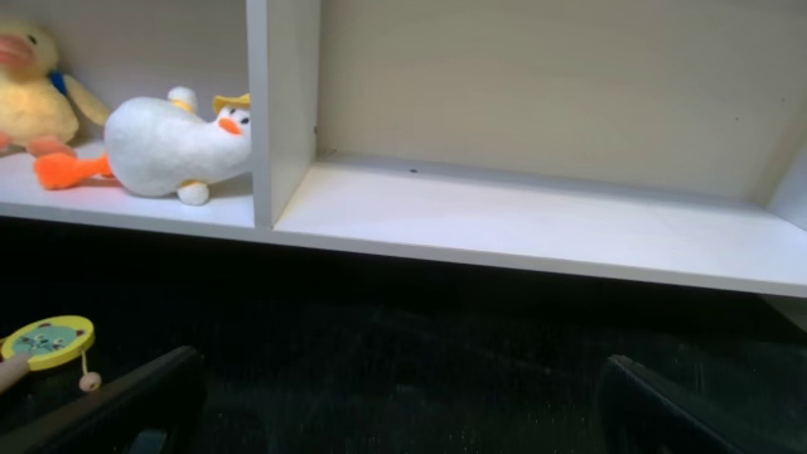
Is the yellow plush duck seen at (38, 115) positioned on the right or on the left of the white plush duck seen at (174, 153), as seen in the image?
left
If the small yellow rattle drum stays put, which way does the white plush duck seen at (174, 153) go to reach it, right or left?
left
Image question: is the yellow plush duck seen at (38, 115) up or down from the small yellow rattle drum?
up
